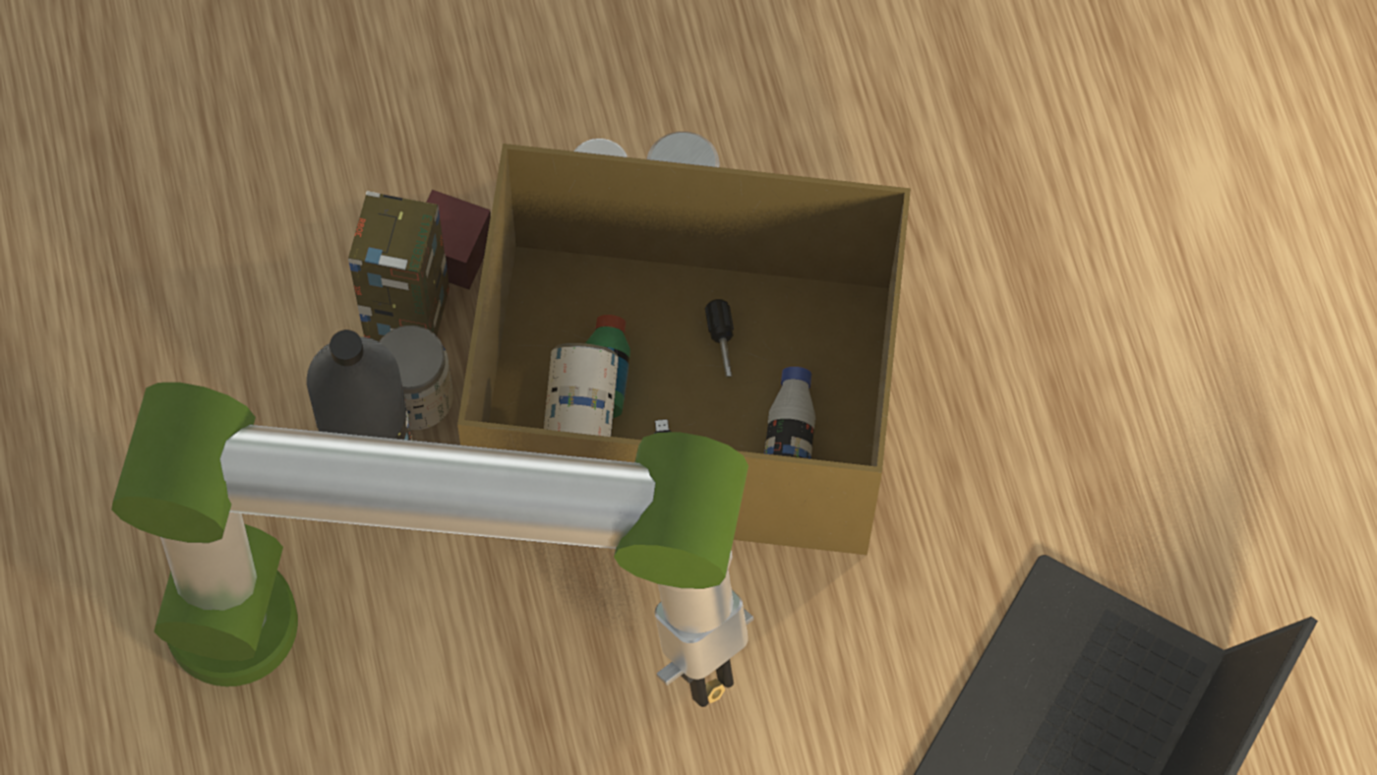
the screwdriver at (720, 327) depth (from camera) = 3.2 metres
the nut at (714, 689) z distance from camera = 3.0 metres
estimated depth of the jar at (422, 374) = 3.1 metres
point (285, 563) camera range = 3.1 metres
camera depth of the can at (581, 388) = 3.1 metres
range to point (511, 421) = 3.2 metres
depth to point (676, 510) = 2.7 metres
